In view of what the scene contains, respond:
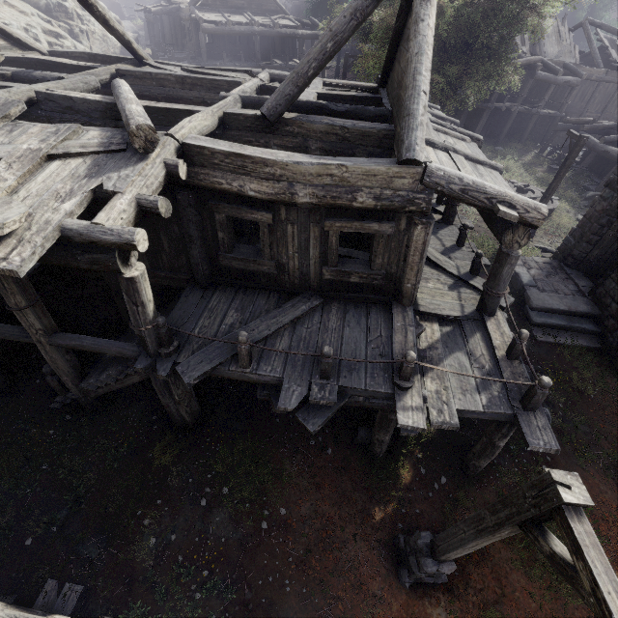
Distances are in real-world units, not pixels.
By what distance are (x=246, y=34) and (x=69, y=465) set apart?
3171 cm

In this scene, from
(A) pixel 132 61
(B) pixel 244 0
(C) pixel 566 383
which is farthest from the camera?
(B) pixel 244 0

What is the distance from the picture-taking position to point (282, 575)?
6008mm

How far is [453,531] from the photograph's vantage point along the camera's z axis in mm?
4762

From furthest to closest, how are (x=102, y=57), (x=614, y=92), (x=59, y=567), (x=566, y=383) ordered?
(x=614, y=92) → (x=102, y=57) → (x=566, y=383) → (x=59, y=567)

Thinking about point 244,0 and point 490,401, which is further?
point 244,0

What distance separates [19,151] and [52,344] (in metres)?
3.47

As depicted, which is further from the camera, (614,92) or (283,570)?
(614,92)

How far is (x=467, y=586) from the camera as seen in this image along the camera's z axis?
20.3ft

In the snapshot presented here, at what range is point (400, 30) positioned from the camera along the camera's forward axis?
335 inches

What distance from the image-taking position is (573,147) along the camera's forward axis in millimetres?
13203

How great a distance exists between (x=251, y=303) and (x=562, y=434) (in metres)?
9.41

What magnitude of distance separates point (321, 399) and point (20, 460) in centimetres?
686

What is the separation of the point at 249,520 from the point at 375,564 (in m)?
2.66

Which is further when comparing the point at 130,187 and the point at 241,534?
the point at 241,534

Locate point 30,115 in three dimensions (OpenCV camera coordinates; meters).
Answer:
(-7.01, -4.87, 7.78)

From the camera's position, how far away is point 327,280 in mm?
7098

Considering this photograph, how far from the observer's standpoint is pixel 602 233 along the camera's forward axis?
11.9m

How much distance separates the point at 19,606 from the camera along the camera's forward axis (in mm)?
5164

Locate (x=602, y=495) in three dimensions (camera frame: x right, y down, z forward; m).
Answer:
(7.04, 4.49, 7.42)

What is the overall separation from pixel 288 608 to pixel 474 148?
445 inches

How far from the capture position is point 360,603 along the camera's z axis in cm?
582

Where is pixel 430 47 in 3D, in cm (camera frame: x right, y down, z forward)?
(223, -481, 569)
